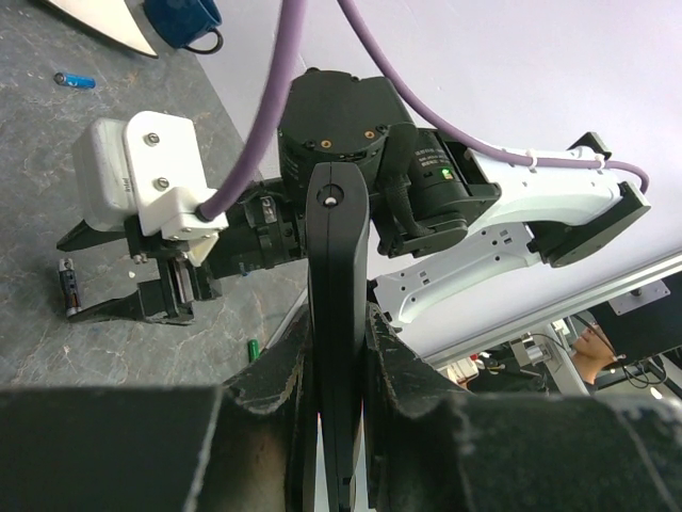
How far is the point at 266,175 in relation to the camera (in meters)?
0.825

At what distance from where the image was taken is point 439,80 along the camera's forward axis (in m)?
0.764

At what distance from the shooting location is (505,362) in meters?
1.111

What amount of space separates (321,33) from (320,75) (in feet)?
2.100

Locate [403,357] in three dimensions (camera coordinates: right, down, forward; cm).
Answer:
(1.3, 2.3, 9.7)

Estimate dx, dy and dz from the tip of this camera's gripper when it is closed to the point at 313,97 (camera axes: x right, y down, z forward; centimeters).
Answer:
(-1.4, -9.8, 5.5)

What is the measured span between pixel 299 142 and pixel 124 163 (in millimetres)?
76

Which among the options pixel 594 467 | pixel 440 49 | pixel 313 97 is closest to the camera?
pixel 594 467

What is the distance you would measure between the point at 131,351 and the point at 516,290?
2.399ft

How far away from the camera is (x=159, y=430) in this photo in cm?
3.1

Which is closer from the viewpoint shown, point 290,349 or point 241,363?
point 290,349

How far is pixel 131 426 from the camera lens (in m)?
0.032

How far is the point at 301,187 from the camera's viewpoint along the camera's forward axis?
0.734 ft

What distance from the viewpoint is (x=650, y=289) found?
923 mm

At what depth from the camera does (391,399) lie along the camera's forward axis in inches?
2.73

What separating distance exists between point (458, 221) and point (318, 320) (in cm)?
20.6

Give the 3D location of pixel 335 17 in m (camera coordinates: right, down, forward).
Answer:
(-0.023, -0.436, 0.756)

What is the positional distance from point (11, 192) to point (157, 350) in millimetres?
158

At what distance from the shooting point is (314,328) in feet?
0.307

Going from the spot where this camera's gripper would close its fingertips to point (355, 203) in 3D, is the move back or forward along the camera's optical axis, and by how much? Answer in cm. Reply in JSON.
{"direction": "back", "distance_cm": 6.3}

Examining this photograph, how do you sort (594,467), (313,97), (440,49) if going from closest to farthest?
1. (594,467)
2. (313,97)
3. (440,49)

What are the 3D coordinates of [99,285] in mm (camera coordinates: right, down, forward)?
(-196, 22, 327)

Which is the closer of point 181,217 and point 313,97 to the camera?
point 181,217

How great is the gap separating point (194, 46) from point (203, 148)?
29.5cm

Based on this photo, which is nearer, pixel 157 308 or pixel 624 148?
pixel 157 308

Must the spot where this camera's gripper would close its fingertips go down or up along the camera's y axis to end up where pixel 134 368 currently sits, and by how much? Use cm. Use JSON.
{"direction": "down", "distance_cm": 6.7}

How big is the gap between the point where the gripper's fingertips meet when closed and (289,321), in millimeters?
482
